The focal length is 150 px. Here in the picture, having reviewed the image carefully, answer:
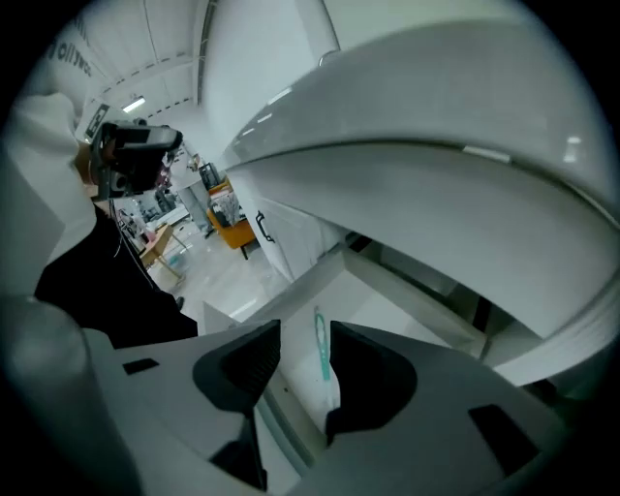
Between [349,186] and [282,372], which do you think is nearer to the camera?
[349,186]

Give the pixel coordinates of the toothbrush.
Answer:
[323,353]

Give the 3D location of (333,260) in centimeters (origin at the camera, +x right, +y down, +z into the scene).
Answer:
(4.3, 1.9, 23.8)

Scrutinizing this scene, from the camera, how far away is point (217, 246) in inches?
61.03

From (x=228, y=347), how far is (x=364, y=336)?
0.223 ft

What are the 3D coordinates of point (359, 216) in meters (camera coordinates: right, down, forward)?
(0.050, -0.031, 0.134)

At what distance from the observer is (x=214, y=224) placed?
0.969 m

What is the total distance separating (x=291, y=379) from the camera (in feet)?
0.567

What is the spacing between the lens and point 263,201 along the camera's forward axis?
0.379 meters

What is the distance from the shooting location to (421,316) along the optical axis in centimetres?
15.5

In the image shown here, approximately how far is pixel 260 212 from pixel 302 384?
0.466 m

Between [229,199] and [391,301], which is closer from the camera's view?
[391,301]

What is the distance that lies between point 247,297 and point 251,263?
335 millimetres

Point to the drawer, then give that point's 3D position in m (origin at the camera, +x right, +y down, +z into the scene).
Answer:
[407,294], at (0.129, 0.060, 0.163)

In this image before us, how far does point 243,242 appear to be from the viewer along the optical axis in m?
1.130

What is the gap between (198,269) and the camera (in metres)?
1.330

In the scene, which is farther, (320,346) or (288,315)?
(288,315)

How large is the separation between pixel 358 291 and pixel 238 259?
1287 mm

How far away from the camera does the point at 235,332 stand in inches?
2.91
